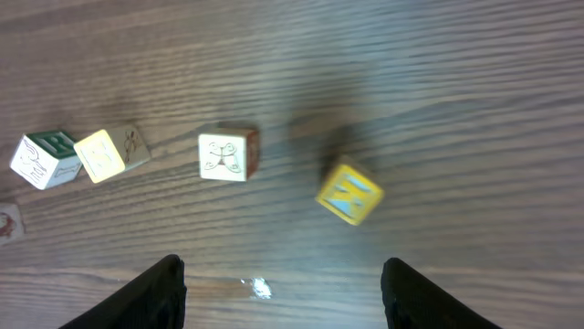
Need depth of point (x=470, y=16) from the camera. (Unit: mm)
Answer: I'd estimate 174 mm.
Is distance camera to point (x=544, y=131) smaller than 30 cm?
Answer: yes
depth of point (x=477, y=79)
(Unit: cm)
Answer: Maybe 18.2 cm.
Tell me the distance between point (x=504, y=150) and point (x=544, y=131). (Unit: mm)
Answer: It comes to 24 mm.
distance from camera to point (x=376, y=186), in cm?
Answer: Looks like 17.8 cm.
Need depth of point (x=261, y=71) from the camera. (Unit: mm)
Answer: The camera is 201 mm from point (x=261, y=71).
